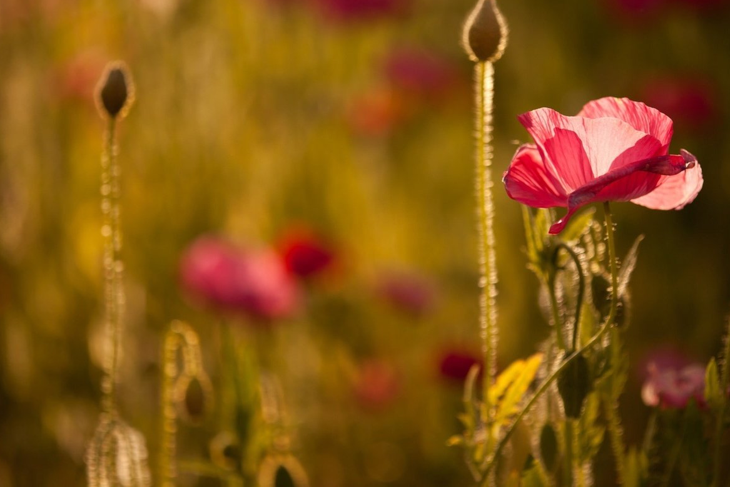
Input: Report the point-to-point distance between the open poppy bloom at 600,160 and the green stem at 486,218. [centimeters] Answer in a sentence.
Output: The distance from the open poppy bloom at 600,160 to the green stem at 486,218 is 5.7 centimeters.
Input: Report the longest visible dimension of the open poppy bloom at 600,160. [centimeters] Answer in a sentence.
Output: Measured along its longest side, the open poppy bloom at 600,160 is about 6.4 centimeters.
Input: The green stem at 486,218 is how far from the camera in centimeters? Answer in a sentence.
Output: In camera coordinates, the green stem at 486,218 has a depth of 57.8 centimeters.
